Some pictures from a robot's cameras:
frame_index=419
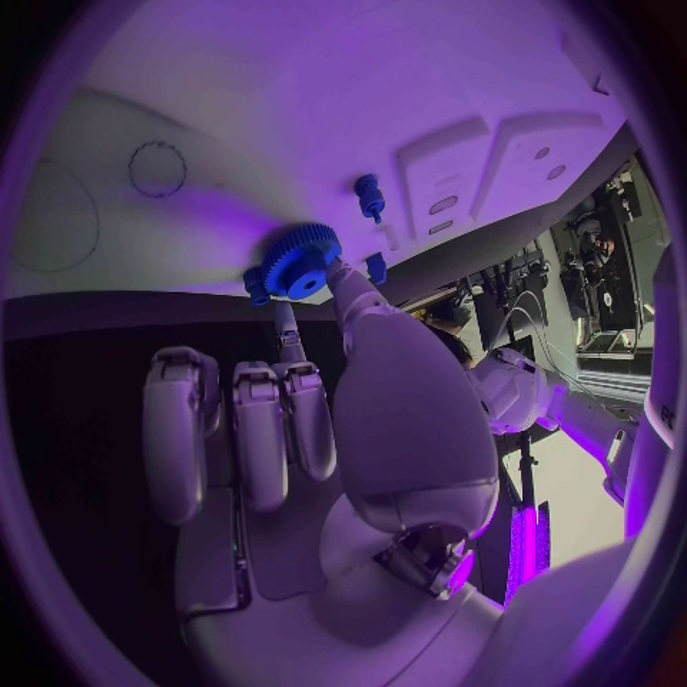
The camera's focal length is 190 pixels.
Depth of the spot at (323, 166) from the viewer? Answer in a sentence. I'd estimate 3.0 inches.
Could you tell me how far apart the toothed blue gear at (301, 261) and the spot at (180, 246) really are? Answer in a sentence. I get 2.9 inches.
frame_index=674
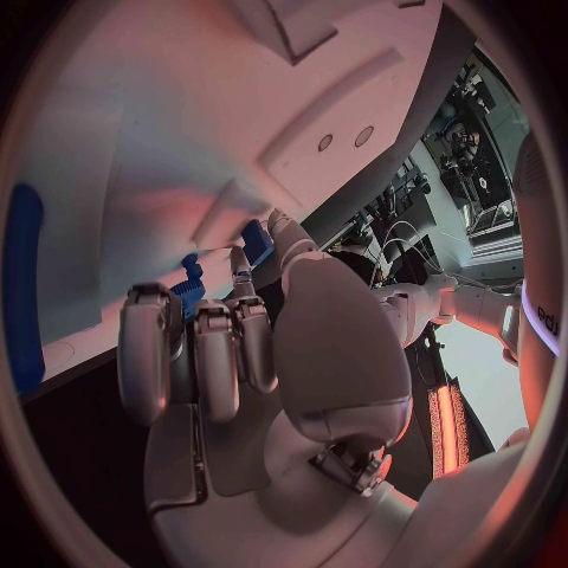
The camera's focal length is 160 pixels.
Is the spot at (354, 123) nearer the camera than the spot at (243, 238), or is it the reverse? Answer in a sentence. The spot at (354, 123) is in front.
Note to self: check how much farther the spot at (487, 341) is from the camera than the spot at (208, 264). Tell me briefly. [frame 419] Close to 39.3 inches.
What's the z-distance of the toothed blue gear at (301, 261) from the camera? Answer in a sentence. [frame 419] The camera is 4.7 inches from the toothed blue gear at (301, 261).
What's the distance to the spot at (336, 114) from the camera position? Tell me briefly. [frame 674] About 2.8 inches from the camera.
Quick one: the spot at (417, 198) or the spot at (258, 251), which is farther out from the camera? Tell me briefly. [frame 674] Farther: the spot at (417, 198)
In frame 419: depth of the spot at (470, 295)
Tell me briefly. Close to 44.1 inches.
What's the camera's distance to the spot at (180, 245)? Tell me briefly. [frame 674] Estimated at 3.9 inches.
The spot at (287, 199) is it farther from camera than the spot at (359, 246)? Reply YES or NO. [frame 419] NO
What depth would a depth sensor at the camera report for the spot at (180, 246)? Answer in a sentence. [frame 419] That's 3.2 inches.
